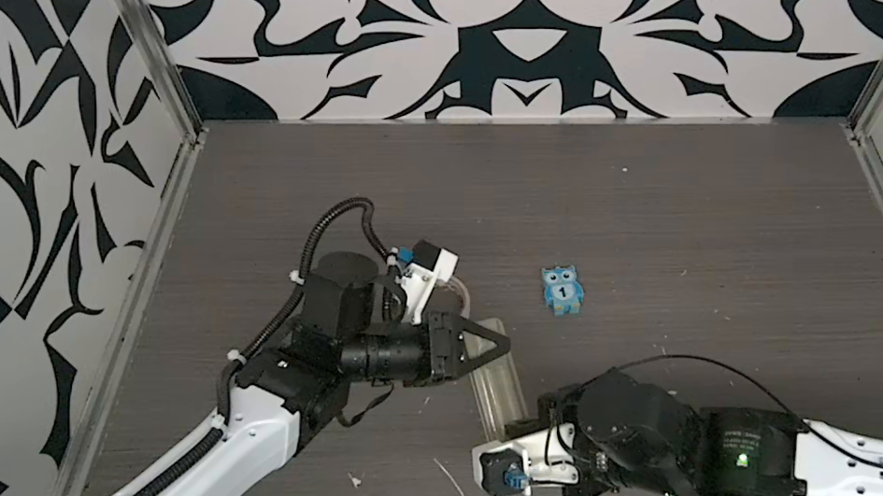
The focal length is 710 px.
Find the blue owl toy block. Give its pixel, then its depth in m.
(562, 287), 1.004 m
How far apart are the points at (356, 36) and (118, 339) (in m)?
0.575
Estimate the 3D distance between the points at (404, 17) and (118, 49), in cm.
42.8
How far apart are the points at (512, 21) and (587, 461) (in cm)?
71.1
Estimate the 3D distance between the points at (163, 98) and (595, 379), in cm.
94.0
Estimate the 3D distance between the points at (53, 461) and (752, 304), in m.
0.964
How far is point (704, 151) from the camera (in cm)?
123.4
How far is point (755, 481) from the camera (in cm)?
51.1
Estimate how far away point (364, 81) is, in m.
1.201
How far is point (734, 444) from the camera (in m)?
0.536
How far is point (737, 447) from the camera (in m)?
0.532
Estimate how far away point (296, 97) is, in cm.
123.0
